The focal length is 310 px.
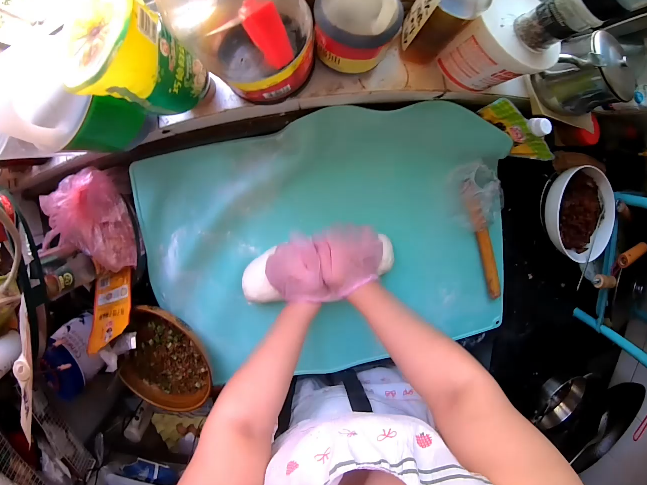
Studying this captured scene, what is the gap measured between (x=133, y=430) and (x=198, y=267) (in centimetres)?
72.9

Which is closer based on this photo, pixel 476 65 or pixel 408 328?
pixel 476 65

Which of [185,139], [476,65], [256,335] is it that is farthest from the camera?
[256,335]

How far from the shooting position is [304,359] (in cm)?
52.2

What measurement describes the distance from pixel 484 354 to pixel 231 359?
591 mm

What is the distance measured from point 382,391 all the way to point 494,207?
0.41m

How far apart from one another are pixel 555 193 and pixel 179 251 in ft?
2.19

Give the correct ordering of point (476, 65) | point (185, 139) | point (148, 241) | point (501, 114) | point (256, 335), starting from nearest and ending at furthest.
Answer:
point (476, 65) < point (501, 114) < point (185, 139) < point (148, 241) < point (256, 335)

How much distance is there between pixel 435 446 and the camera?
0.756ft

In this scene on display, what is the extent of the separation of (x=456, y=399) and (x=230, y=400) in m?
0.27

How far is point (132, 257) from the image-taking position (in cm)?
46.8

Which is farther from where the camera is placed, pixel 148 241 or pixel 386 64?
pixel 148 241

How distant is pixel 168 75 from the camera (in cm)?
22.6

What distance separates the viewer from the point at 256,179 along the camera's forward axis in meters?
0.47

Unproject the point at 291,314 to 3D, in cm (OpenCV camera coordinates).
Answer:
(-4.8, 10.6, 44.6)

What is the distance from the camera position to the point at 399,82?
0.36 m

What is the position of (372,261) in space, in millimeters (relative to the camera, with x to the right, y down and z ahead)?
(78, 29, 483)

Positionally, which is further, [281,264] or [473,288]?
[473,288]

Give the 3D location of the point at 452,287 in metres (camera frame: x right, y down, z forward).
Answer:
(0.253, 0.087, 0.565)

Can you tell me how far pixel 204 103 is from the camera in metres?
0.36

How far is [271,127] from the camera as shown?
1.465ft

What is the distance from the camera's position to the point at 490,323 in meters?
0.58

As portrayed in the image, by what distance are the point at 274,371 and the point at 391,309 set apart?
0.594ft
